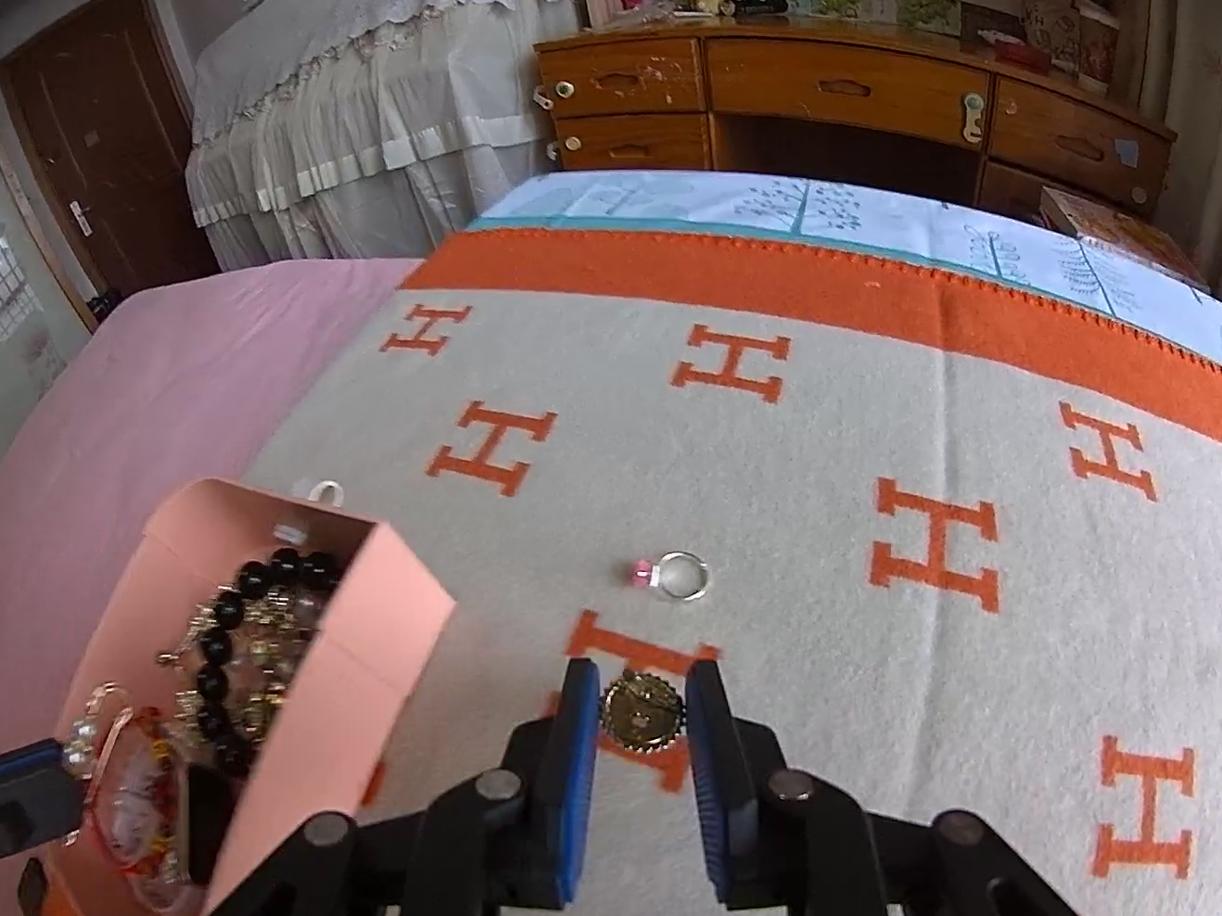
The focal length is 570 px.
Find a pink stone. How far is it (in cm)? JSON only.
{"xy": [681, 577], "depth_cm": 17.7}
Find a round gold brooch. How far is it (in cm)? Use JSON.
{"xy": [640, 718], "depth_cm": 12.2}
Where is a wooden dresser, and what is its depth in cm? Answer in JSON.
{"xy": [825, 104], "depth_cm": 72.2}
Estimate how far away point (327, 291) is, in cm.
62.9
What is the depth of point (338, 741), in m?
0.137
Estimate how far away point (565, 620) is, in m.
0.175
